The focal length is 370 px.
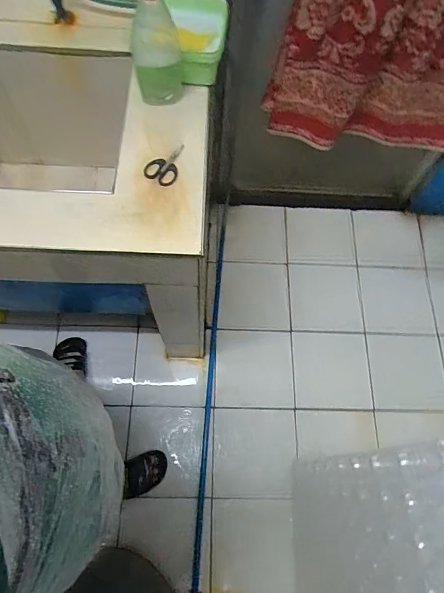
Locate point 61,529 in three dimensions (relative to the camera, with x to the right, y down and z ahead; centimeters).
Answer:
(-15.1, 21.9, 33.6)

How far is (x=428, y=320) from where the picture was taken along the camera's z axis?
1.579 m

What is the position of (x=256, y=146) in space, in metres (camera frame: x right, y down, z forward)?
(0.138, -0.587, 1.516)

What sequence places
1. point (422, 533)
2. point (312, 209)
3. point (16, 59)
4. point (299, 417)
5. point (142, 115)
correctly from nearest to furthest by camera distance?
point (422, 533) < point (142, 115) < point (16, 59) < point (299, 417) < point (312, 209)

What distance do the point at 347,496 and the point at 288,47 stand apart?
123.5 cm

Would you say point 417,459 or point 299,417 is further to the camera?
point 299,417

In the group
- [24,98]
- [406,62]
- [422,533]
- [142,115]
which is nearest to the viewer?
[422,533]

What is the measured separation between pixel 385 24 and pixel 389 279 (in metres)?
0.938

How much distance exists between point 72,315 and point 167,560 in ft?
3.208

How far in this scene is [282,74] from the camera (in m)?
1.229

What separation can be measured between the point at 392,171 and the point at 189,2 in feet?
3.509

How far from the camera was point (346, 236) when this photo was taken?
1732mm

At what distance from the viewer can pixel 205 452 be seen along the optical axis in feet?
4.465

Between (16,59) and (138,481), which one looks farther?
(138,481)

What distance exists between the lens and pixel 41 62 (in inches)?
37.64

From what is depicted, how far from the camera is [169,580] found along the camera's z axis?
121.5 centimetres

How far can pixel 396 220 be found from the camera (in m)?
1.781

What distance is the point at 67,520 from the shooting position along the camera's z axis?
1.140 ft

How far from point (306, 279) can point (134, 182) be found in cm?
106.5

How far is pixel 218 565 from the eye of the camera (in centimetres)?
122.4

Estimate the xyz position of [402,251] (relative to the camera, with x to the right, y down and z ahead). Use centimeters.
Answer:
(81.3, -19.4, 169.5)

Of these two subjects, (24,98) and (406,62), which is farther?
(406,62)

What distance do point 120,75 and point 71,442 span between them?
919mm
